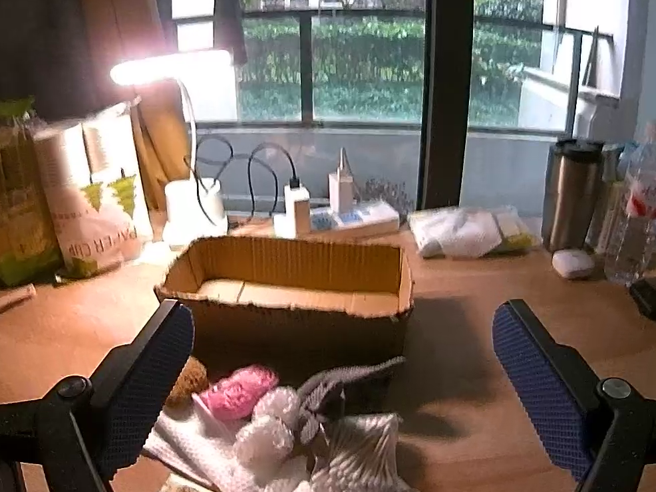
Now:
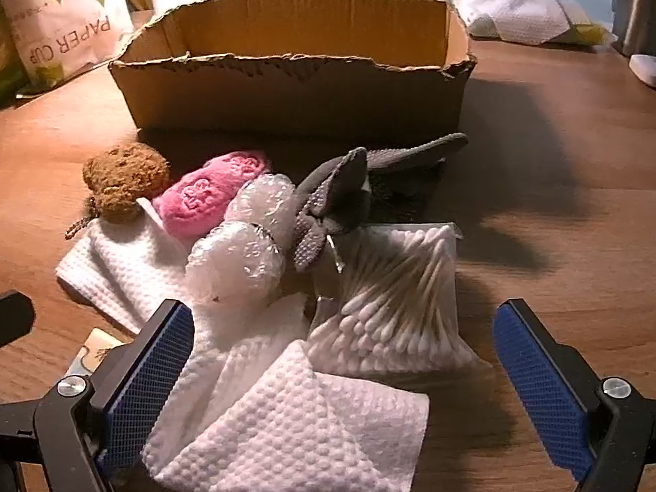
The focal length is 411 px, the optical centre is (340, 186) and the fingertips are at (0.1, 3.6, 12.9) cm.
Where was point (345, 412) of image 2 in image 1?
out of view
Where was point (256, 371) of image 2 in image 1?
out of view
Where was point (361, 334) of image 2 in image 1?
[341, 477]
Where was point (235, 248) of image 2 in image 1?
[266, 432]
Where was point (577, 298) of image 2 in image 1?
[483, 452]
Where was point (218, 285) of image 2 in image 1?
[257, 451]
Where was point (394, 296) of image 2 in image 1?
[360, 456]
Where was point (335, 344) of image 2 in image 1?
[326, 483]
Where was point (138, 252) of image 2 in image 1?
[191, 428]
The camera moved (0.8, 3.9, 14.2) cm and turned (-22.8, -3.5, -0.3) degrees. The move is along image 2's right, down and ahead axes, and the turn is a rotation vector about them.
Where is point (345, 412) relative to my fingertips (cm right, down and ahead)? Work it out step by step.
In image 1: out of view, so can't triangulate
Depth by eye ~ 13.1 cm
Right of the camera ~ 0.2 cm
Down from the camera ~ 8.1 cm
Offset = (right, down, depth) - fingertips = (0.2, 8.1, 13.1) - (0.1, 3.6, 12.9) = (0.1, 4.5, 0.2) cm
Between the fingers? no
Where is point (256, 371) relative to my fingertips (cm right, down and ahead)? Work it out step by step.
In image 1: out of view, so can't triangulate
Depth by eye ~ 15.6 cm
Right of the camera ~ -3.5 cm
Down from the camera ~ 7.7 cm
Offset = (right, down, depth) - fingertips = (-3.5, 7.7, 15.6) - (0.1, 3.6, 12.9) = (-3.6, 4.1, 2.7) cm
Between the fingers? no
